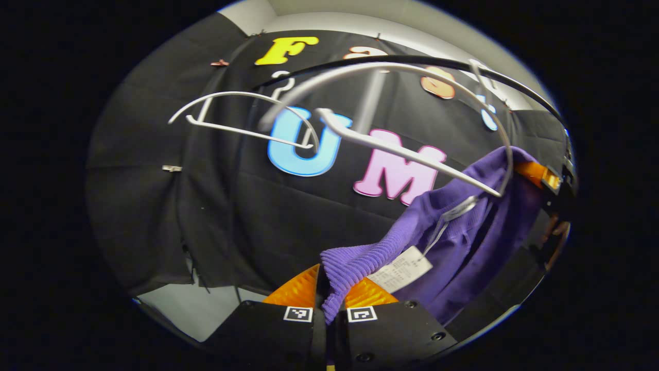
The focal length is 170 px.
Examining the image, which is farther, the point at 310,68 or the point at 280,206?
the point at 280,206

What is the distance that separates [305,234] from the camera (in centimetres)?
66.5

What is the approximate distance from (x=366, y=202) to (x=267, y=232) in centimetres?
45.9

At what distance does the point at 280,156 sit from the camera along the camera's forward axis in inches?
25.17

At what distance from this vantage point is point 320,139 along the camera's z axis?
24.16 inches

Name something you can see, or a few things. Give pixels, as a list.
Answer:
- dark rail (411, 61)
- ribbed purple knit garment (452, 226)
- white plastic hanger (411, 150)

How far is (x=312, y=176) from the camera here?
63.1 cm

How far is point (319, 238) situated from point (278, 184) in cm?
30.9

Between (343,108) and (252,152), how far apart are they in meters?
0.440

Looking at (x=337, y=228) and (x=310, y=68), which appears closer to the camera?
(x=310, y=68)

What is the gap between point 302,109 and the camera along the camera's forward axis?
60.4 centimetres

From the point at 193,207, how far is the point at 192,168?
245 millimetres

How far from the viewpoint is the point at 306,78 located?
578 millimetres

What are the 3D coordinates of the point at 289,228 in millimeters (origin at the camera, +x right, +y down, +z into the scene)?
(-173, 193, 669)

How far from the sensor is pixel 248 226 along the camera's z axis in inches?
27.19

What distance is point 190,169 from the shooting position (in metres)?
0.669

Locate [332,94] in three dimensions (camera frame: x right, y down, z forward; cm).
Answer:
(1.1, -44.8, 58.9)

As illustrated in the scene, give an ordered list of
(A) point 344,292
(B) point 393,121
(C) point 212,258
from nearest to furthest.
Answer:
(A) point 344,292 < (B) point 393,121 < (C) point 212,258
